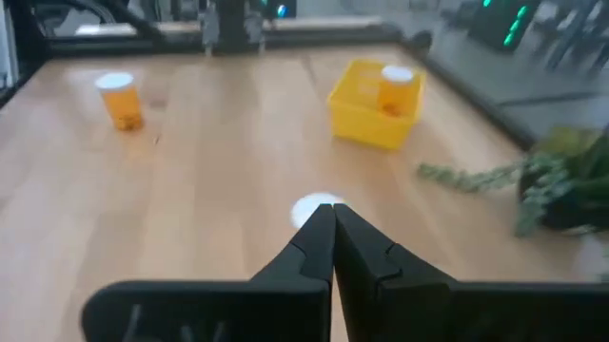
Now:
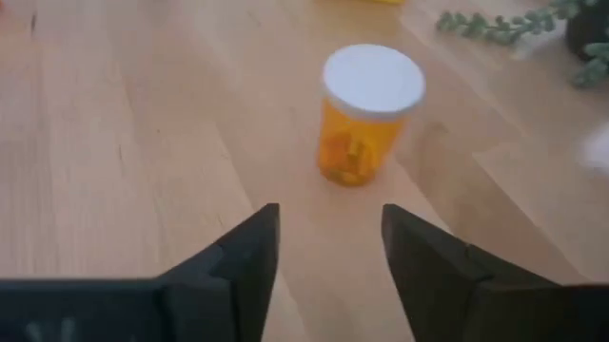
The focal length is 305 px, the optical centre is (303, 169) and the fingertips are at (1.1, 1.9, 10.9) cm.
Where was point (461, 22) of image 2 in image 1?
[433, 172]
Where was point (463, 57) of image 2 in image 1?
[430, 198]
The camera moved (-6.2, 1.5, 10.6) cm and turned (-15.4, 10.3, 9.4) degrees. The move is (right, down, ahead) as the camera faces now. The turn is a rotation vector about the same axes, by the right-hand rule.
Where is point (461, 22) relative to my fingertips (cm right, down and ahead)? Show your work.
Same point in image 1: (433, 172)
Lens distortion: small
Without the rotation = (433, 172) rotated by (15.4, -10.3, -9.4) degrees = (368, 74)
Shift in x = 368 − 461 = -93 px
Pixels from centre = 368 − 303 = 65 px
Depth = (focal length × move right − pixels from centre × move ahead) ÷ shift = (305 × (-6.2) − 65 × 10.6) ÷ (-93) = (-1891 − 689) ÷ (-93) = -2580 ÷ (-93) = 27.7 cm
Right of the camera ≈ 14.6 cm
Down from the camera ≈ -13.6 cm
From the fingertips = (right, down, depth) − fingertips = (14.6, -13.6, 27.7) − (1.1, 1.9, 10.9) = (13.5, -15.5, 16.8) cm
Between the fingers? no
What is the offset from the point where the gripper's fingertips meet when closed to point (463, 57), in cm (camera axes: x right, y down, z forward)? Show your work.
Same point in image 1: (430, 198)
Lens distortion: small
Without the rotation = (430, 198) rotated by (15.4, -10.3, -9.4) degrees = (367, 100)
Shift in x = 367 − 463 = -96 px
Pixels from centre = 367 − 303 = 64 px
Depth = (focal length × move right − pixels from centre × move ahead) ÷ shift = (305 × (-6.2) − 64 × 10.6) ÷ (-96) = (-1891 − 678.4) ÷ (-96) = -2569.4 ÷ (-96) = 26.8 cm
Right of the camera ≈ 14.3 cm
Down from the camera ≈ -10.0 cm
From the fingertips = (right, down, depth) − fingertips = (14.3, -10.0, 26.8) − (1.1, 1.9, 10.9) = (13.2, -11.9, 15.9) cm
Between the fingers? no
